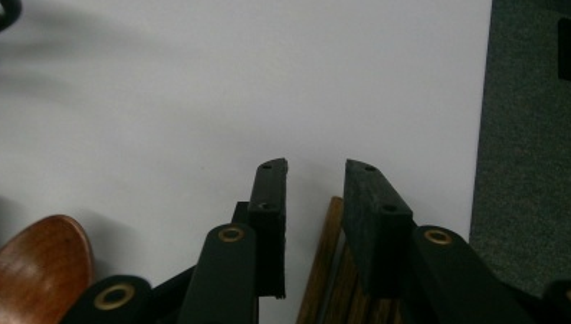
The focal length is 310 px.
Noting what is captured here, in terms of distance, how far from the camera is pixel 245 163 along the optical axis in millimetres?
140

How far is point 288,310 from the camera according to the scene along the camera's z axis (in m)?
0.12

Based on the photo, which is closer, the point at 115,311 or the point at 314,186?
the point at 115,311

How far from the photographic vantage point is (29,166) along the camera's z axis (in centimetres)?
13.7

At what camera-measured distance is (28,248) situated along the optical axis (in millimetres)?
108

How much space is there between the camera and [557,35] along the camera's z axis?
45.99 inches

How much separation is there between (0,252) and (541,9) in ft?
5.58

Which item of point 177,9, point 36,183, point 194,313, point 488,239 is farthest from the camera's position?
point 488,239

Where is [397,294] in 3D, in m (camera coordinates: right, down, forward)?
(0.027, 0.032, 0.075)

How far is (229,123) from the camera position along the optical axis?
0.15 meters

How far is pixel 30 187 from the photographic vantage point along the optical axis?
5.22 inches

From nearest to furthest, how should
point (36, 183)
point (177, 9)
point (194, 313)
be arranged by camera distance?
1. point (194, 313)
2. point (36, 183)
3. point (177, 9)

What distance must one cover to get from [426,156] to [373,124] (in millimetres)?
28

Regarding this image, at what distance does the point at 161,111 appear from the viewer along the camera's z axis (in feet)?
0.50

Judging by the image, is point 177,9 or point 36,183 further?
point 177,9

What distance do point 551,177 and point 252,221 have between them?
1151mm

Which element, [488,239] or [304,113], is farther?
[488,239]

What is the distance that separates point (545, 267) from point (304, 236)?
975 millimetres

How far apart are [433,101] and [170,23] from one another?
150 millimetres

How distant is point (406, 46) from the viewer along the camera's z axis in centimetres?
17.4

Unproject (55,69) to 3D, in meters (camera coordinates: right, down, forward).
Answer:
(-0.119, -0.048, 0.160)

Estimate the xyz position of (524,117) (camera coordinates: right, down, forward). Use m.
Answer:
(0.772, -0.145, 1.005)

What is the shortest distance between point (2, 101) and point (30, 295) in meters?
0.10
